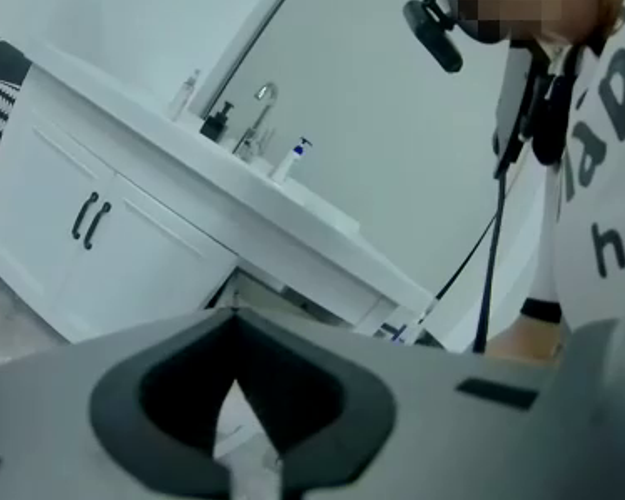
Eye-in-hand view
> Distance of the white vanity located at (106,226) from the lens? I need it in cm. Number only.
39.7
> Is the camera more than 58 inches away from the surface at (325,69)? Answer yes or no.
no
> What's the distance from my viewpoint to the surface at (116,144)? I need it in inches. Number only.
13.5
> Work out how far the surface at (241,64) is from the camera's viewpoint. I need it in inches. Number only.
33.3
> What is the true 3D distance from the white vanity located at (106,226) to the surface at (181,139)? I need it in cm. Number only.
25.5
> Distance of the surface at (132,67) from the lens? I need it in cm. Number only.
61.3
